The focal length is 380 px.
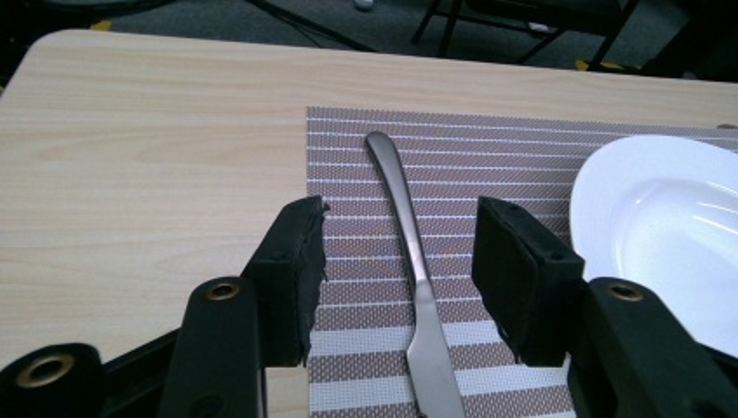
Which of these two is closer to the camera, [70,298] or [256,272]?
[256,272]

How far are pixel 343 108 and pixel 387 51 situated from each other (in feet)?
4.04

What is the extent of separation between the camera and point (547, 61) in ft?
4.85

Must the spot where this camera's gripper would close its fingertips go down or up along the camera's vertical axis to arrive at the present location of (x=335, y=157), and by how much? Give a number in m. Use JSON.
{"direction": "up", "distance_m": 0.040}

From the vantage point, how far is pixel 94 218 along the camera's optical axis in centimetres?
19.1

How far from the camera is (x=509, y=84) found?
313 mm

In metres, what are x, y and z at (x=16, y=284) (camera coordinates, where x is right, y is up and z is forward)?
(-0.158, -0.034, 0.168)

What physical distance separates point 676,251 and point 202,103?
314mm

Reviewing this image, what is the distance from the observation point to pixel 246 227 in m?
0.20

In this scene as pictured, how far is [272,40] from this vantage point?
1.31 meters

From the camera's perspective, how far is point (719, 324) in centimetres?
21.1

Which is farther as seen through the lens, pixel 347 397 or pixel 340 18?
pixel 340 18

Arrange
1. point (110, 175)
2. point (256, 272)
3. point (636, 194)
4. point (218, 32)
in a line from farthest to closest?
point (218, 32), point (636, 194), point (110, 175), point (256, 272)

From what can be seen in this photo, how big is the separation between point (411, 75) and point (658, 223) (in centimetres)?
19.8

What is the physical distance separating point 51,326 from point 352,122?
0.631 ft

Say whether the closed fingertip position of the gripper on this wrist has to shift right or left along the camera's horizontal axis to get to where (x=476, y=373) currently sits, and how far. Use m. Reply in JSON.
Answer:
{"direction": "right", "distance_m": 0.042}

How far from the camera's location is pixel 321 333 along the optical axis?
0.588 ft

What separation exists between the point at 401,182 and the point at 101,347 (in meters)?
0.17

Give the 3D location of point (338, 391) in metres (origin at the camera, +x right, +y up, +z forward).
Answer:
(-0.014, -0.081, 0.167)

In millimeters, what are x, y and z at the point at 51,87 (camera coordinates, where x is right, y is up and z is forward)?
(-197, 75, 232)

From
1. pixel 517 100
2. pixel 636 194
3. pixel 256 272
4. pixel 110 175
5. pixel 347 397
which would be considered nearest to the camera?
pixel 256 272

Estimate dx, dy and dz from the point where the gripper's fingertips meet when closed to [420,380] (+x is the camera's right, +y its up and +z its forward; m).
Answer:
(0.014, -0.072, 0.061)

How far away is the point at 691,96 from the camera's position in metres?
0.35

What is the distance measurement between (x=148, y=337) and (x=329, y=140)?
148 mm

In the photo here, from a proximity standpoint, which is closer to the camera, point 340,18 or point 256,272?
point 256,272

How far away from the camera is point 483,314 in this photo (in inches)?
7.81

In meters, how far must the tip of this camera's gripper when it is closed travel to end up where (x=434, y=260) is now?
0.10
